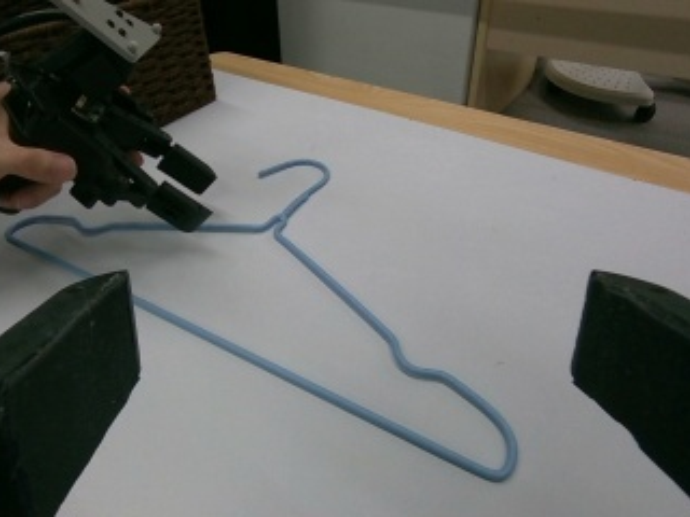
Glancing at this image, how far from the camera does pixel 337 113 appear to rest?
0.487 metres

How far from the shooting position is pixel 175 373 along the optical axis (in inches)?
10.04

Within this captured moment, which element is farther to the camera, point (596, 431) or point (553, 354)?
point (553, 354)

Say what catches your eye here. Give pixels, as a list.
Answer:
- hanger (330, 283)

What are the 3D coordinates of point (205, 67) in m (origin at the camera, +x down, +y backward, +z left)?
(-0.208, -0.498, 0.152)

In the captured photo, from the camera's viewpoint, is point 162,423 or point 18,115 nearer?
point 162,423

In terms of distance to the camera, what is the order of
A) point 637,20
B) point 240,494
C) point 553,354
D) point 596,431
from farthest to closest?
point 637,20
point 553,354
point 596,431
point 240,494

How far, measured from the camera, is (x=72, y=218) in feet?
1.203

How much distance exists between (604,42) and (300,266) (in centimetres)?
125.8

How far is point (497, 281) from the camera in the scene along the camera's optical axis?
0.989 ft

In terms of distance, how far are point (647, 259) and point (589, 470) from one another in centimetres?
16.1

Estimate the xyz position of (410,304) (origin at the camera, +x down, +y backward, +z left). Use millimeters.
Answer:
(28, -289, -39)

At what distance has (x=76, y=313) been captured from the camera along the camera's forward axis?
0.230 ft

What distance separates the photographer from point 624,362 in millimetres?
84

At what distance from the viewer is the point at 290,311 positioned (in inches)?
11.31

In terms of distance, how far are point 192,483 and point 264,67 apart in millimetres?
553

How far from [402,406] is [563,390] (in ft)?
0.269

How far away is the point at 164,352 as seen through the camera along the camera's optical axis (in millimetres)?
266
